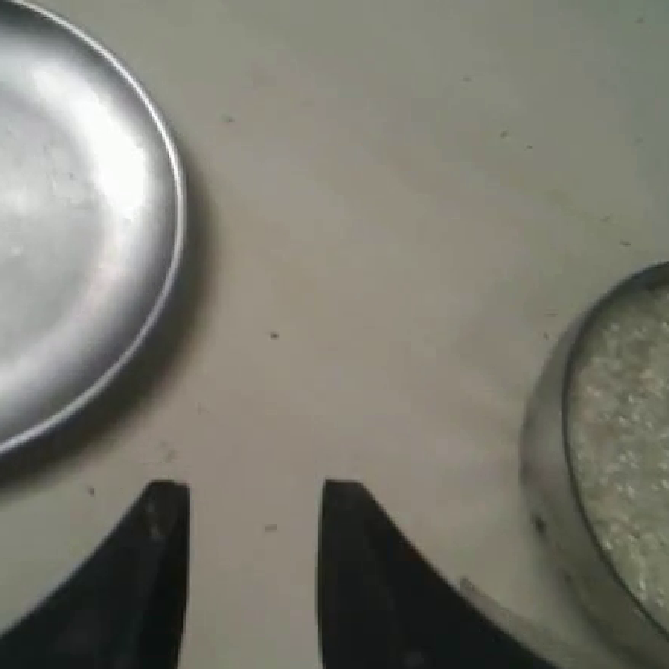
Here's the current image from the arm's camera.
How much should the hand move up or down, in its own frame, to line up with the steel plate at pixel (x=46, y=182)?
From the hand camera's perspective, the steel plate is offset from the gripper centerline by 1.0 inches up.
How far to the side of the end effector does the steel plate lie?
To line the gripper up with the steel plate, it needs to move 3.1 inches left.
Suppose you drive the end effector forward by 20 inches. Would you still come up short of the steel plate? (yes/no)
No.
